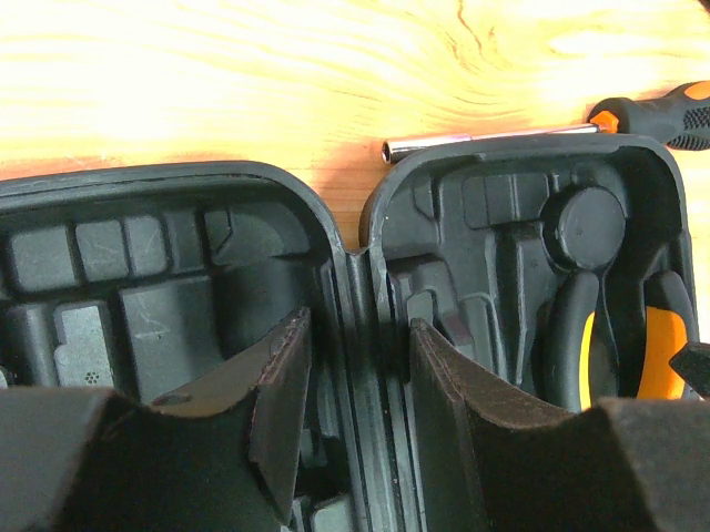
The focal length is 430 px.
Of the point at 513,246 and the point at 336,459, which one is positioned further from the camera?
the point at 513,246

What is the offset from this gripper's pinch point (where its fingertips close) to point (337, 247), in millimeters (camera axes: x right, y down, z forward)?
(-7, -25, -17)

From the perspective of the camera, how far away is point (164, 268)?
0.451ft

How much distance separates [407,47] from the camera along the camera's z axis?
0.168 metres

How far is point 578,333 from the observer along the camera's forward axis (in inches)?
6.56

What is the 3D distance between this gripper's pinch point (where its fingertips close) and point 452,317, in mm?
36

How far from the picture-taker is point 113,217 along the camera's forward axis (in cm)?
13.2

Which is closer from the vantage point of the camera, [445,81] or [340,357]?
[340,357]

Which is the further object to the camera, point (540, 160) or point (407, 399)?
point (540, 160)

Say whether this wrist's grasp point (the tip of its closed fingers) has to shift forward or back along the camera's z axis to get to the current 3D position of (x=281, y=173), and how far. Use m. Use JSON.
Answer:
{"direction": "back", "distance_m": 0.024}

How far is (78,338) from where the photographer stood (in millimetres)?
125

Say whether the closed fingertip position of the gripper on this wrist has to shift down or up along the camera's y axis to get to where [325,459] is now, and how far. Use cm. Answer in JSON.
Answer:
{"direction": "down", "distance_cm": 4.8}

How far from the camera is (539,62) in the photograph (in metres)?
0.188

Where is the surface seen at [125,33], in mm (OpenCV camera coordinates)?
(-76, -76, 137)

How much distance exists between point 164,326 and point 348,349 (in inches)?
2.29

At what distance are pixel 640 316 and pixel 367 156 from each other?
132 millimetres

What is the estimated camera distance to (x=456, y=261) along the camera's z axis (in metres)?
0.173

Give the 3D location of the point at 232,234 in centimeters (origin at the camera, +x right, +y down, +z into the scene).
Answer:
(-4.3, -1.2, 14.4)

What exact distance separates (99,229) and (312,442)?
98 mm

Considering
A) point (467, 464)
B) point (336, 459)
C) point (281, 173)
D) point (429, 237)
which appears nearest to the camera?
point (467, 464)

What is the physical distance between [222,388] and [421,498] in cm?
9.7

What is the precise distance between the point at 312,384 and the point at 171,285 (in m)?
0.056

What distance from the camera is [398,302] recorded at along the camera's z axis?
0.474 ft

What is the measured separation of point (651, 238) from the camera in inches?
7.29

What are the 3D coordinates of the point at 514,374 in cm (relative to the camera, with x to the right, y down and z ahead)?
(6.3, 4.3, 17.9)

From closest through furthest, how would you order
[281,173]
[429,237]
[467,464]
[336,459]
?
[467,464] → [281,173] → [336,459] → [429,237]

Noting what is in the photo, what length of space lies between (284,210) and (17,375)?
0.294 ft
